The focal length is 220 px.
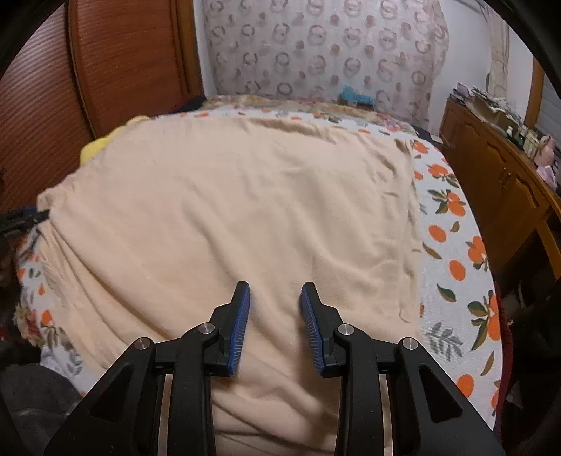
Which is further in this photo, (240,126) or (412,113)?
(412,113)

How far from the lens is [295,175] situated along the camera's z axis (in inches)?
7.87

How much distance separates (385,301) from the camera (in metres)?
0.12

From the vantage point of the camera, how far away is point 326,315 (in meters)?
0.09

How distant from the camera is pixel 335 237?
0.15 meters

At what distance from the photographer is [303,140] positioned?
0.863 ft

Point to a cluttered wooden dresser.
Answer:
(498, 182)

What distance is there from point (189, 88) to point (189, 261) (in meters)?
1.47

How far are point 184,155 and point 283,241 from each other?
0.20 metres

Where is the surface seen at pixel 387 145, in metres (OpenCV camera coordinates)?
(0.151, -0.116, 0.244)

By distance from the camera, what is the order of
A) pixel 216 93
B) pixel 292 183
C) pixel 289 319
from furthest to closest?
pixel 216 93 → pixel 292 183 → pixel 289 319

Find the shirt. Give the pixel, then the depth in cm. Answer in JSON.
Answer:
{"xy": [245, 196], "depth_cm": 19.6}

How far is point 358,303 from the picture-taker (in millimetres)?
122

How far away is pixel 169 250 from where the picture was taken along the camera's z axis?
0.16 m

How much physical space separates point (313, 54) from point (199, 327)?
7.093ft

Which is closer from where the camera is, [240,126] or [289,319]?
[289,319]

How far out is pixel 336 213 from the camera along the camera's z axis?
0.16 m

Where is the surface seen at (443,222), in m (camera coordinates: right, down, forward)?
(0.170, -0.010, 0.169)

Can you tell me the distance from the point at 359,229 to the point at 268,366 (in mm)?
111
